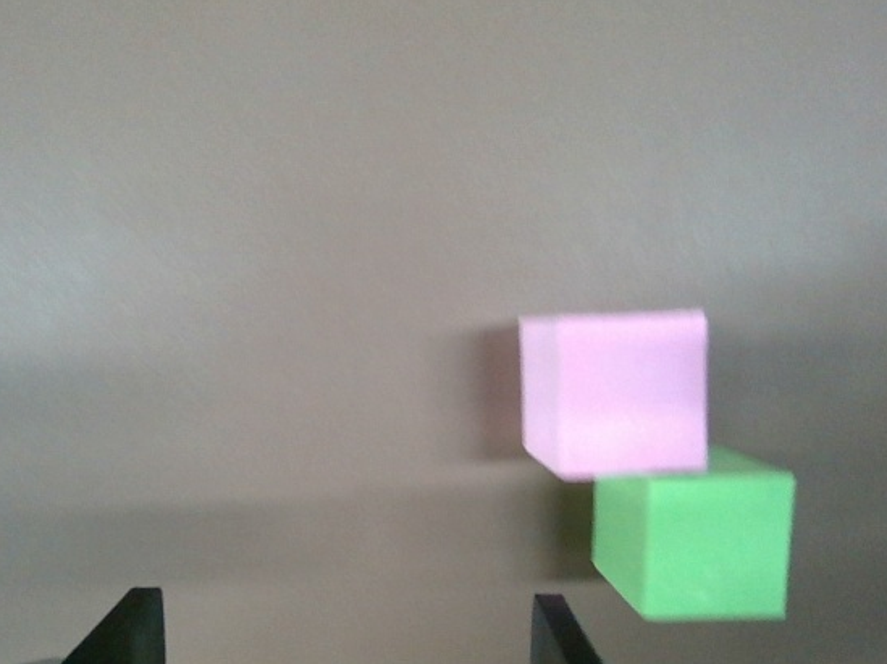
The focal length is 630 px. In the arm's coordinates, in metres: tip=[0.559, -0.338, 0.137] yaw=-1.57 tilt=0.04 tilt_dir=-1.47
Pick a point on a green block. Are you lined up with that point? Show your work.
Green block: pixel (698, 545)
Spot straight below the gripper: (355, 491)
Error right in the picture ≈ 0.141 m
Error up in the picture ≈ -0.012 m
Picture right, in the arm's axes = (cos(yaw), sin(yaw)) = (cos(-1.57), sin(-1.57)) = (0.001, -1.000)
Picture up, in the arm's axes = (-sin(yaw), cos(yaw)) = (1.000, 0.001)
Move = error right × picture right + error up × picture up = 0.141 × (0.001, -1.000) + (-0.012) × (1.000, 0.001) = (-0.012, -0.141) m
Goal = tip + move = (0.559, -0.338) + (-0.012, -0.141) = (0.547, -0.479) m
Distance to move = √((-0.012)² + (-0.141)²) = 0.142 m
Lined up (within 0.02 m)? 0.142 ≥ 0.02, so no
